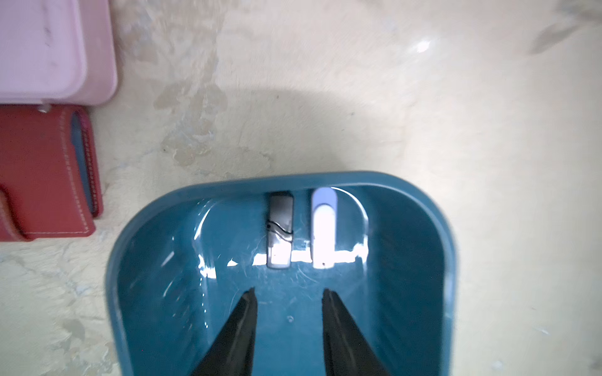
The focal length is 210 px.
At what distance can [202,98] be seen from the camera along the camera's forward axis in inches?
5.46

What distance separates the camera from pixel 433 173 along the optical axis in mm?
157

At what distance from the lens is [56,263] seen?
153 millimetres

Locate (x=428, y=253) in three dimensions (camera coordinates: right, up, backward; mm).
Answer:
(71, -35, -110)

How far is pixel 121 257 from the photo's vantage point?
87 millimetres

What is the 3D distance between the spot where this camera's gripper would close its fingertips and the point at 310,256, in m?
0.064

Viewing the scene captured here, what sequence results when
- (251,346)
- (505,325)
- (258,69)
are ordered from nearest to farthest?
(251,346), (258,69), (505,325)

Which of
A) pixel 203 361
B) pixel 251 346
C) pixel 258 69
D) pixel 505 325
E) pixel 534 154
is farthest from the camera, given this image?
pixel 505 325

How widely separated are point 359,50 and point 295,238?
12.9 cm

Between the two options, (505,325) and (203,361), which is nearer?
(203,361)

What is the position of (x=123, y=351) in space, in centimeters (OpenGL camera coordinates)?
(-7.6, -7.1, -9.5)

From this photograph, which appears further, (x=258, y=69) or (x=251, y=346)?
(x=258, y=69)

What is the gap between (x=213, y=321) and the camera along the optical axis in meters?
0.164

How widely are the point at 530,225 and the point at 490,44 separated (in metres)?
0.137

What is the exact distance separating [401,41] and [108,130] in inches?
7.93

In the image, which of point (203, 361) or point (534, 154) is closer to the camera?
point (203, 361)

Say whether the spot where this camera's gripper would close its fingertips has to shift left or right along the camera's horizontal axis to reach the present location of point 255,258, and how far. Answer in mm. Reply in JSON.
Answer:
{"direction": "left", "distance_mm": 28}

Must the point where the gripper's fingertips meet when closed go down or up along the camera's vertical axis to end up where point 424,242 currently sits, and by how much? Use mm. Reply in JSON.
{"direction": "up", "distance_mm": 21}

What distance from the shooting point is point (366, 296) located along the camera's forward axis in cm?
16.8

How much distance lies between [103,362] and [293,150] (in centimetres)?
21.9

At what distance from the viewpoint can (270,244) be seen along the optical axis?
0.149 metres

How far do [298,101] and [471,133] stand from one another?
12.8 cm

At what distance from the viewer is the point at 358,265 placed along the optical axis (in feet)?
0.533

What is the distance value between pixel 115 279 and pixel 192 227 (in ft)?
0.194

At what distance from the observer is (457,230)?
167 mm

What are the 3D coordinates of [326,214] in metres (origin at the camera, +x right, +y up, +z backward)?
(0.023, -0.020, -0.143)

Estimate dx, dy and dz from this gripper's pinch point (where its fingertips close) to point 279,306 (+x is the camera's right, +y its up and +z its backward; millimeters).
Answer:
(-11, -40, -70)
